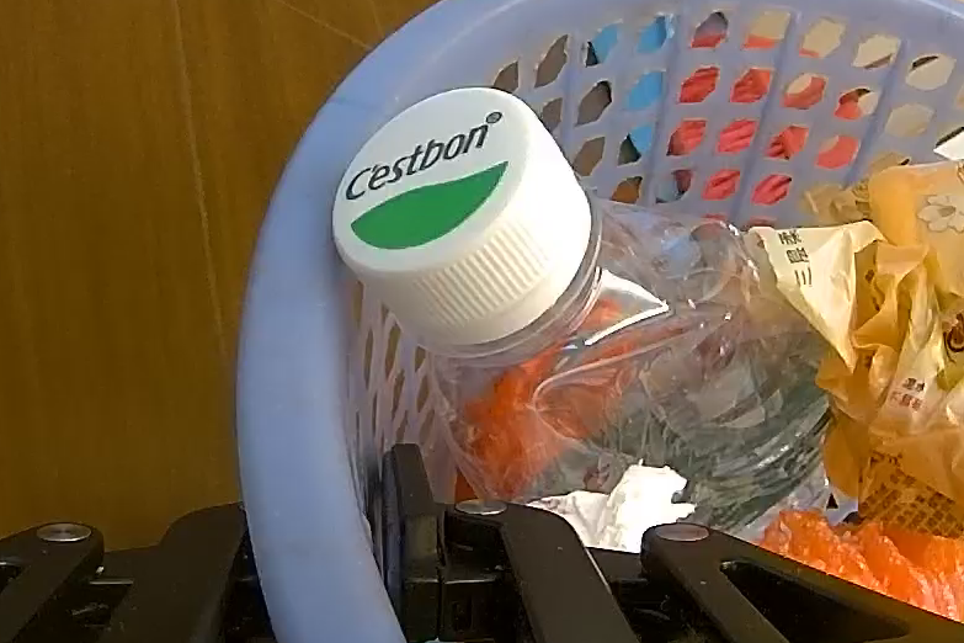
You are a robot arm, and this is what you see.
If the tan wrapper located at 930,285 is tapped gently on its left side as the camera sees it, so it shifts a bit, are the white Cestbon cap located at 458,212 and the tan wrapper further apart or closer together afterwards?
further apart
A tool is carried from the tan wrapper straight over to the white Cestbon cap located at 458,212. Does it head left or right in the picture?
left
